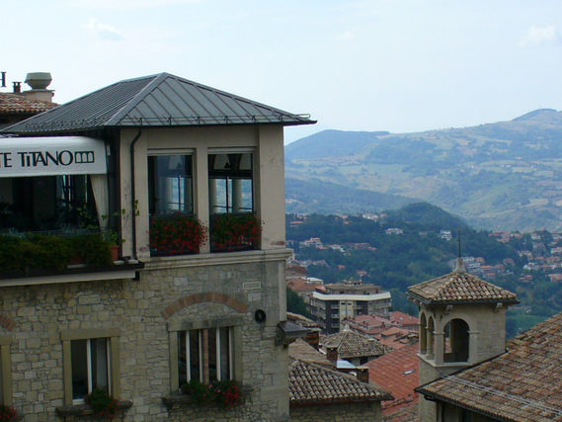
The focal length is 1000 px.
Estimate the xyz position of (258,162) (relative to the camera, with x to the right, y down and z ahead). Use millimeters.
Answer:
(-538, -1155, 24174)

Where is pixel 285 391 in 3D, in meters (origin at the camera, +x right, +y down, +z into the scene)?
(0.12, 4.47, 24.69)

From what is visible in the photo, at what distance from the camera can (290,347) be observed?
41327 millimetres

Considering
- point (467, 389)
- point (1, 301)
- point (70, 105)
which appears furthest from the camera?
point (467, 389)

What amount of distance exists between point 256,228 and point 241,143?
2.06 m

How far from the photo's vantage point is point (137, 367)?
2315 centimetres

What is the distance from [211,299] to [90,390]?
344 cm

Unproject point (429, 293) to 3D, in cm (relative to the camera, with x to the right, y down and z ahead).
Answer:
(505, 279, 3392)

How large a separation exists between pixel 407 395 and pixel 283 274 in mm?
24182

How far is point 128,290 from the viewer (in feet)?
75.5

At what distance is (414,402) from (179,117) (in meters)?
25.3

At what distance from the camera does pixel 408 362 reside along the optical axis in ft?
180

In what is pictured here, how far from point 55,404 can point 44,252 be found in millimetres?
3426

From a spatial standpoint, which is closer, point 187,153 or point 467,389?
point 187,153

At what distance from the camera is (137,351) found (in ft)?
75.8

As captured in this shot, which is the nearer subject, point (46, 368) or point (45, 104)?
point (46, 368)

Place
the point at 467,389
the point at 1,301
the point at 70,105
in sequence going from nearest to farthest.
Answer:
the point at 1,301, the point at 70,105, the point at 467,389

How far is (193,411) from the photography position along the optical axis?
23.7 m

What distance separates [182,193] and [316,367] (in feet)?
31.1

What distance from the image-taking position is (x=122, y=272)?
2267 centimetres

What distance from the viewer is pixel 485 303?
33.7m

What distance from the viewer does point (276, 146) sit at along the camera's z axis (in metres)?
24.2
